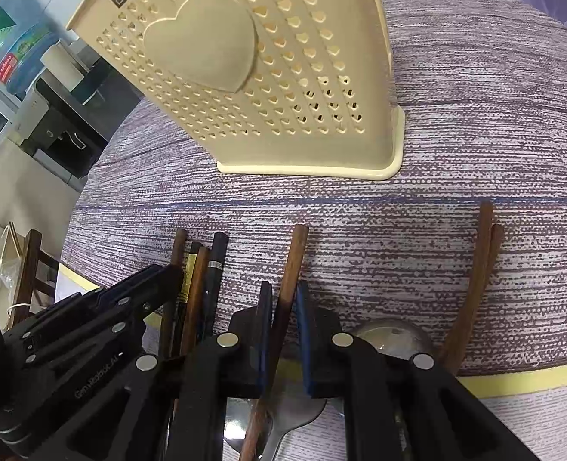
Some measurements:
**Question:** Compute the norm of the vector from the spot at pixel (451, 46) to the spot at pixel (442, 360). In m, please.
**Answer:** 0.241 m

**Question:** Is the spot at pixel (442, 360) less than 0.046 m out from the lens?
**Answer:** no

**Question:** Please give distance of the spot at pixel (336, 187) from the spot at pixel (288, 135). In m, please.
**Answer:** 0.041 m

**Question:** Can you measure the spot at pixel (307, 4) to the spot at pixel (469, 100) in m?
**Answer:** 0.141 m

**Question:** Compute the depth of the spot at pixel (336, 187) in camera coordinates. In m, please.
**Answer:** 0.147 m

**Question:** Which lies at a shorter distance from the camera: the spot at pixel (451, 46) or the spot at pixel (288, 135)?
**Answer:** the spot at pixel (288, 135)

